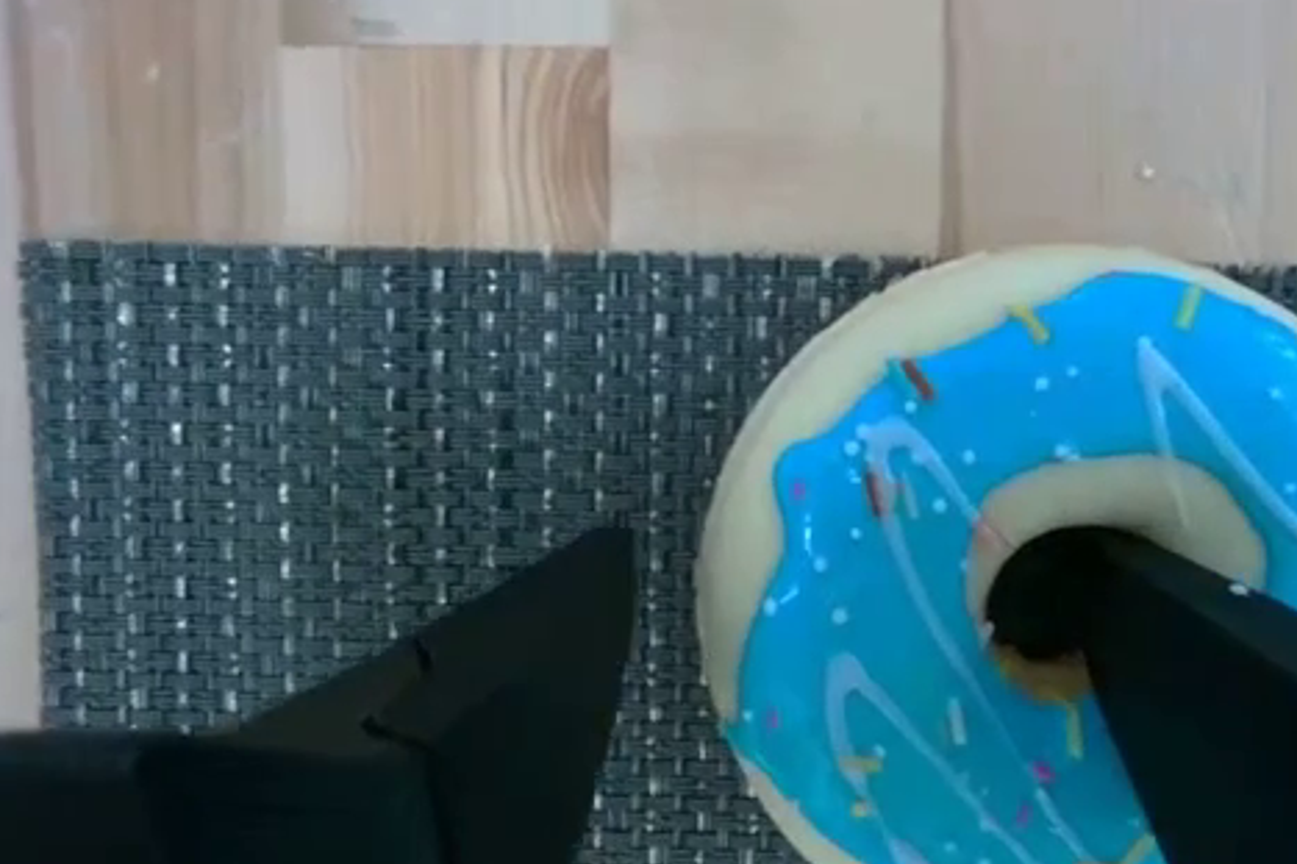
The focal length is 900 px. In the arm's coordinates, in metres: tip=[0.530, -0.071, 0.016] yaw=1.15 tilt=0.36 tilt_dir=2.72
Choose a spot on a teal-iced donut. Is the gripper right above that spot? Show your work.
Teal-iced donut: at (1078, 559)
Going straight down, the gripper lands at: (861, 572)
Error right in the image: about 0.024 m
Error up in the image: about 0.002 m
Image right, in the arm's axes = (cos(yaw), sin(yaw)) = (cos(1.15), sin(1.15)) = (0.408, 0.913)
Image up, in the arm's axes = (-sin(yaw), cos(yaw)) = (-0.913, 0.408)
Move = error right * image right + error up * image up = 0.024 * (0.408, 0.913) + 0.002 * (-0.913, 0.408) = (0.008, 0.023) m
Goal = tip + move = (0.530, -0.071) + (0.008, 0.023) = (0.538, -0.048) m
Distance to move = sqrt(0.008^2 + 0.023^2) = 0.024 m
Lined up (within 0.02 m)? 0.024 >= 0.02, so no
